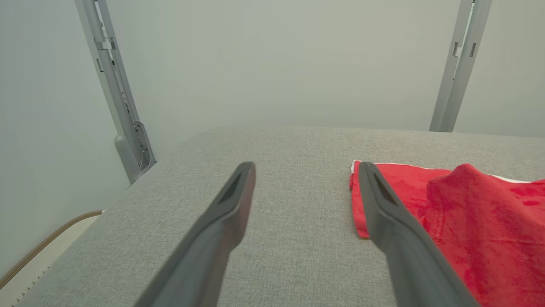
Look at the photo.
Q1. How far back from the lens is the point at [248, 266]? Give it in centimetres. No need to be exact. Don't use digits.
A1. Twenty-four centimetres.

Q2. The garment seen at [512, 238] is how far from the camera? Give it in centimetres. No need to be exact. Don't use digits.
A2. Seventeen centimetres.

Q3. how far is the garment seen at [512, 238] from the point at [241, 288] in real life
Give it in centimetres. No need to be exact. Don't use digits.
A3. Twenty-two centimetres.

Q4. So how far away from us is the point at [145, 0] in this picture? Give it in centimetres. No need to be exact. Don't use digits.
A4. Seventy-three centimetres.

